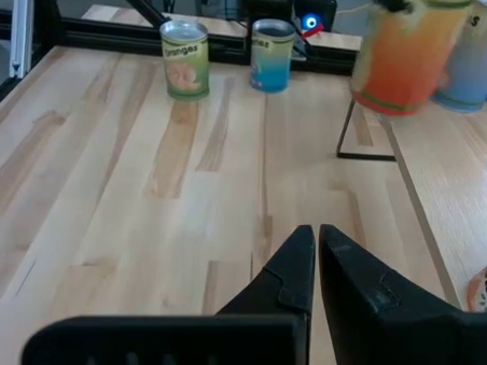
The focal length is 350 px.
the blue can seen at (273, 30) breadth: 0.062 m
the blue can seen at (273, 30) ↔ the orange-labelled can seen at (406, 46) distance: 0.360 m
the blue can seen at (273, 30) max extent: 0.112 m
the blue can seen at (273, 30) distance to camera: 0.549 m
